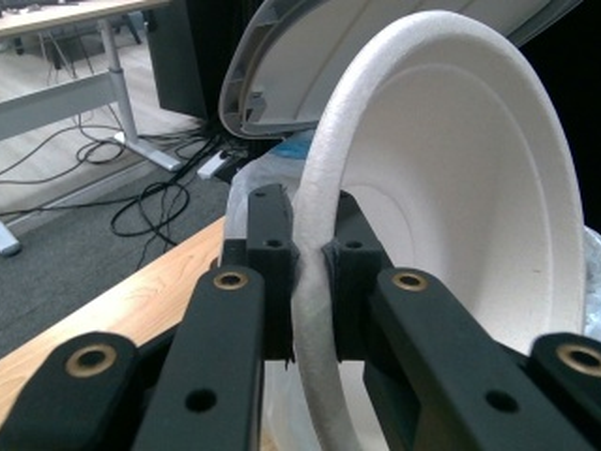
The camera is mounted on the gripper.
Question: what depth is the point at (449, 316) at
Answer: About 2.7 in

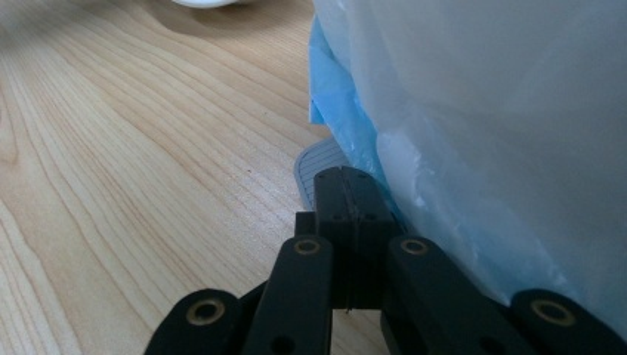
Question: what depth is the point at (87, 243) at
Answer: About 5.2 in

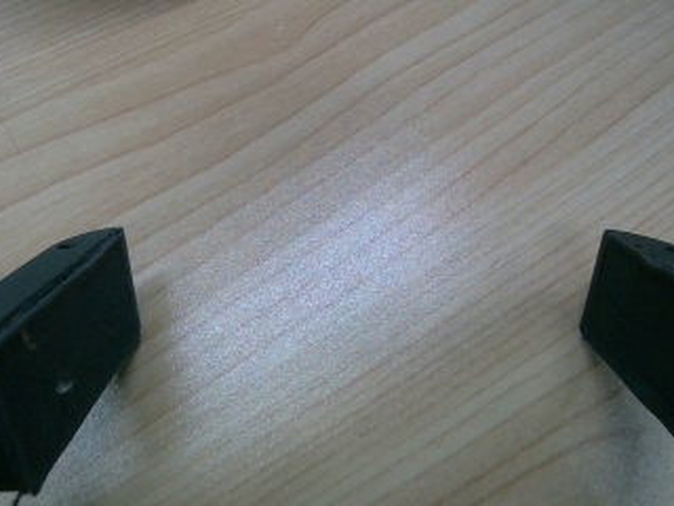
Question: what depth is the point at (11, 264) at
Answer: About 3.9 in

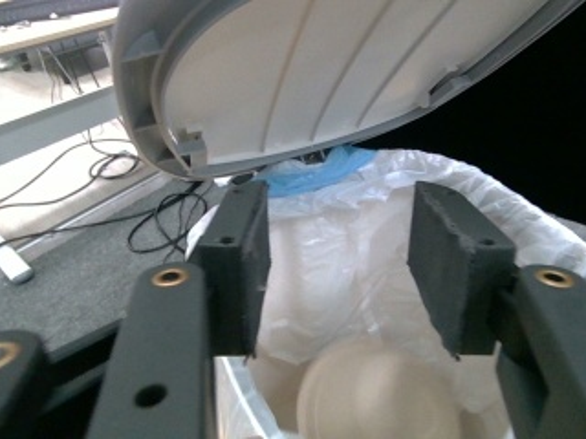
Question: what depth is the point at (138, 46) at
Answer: About 4.2 in

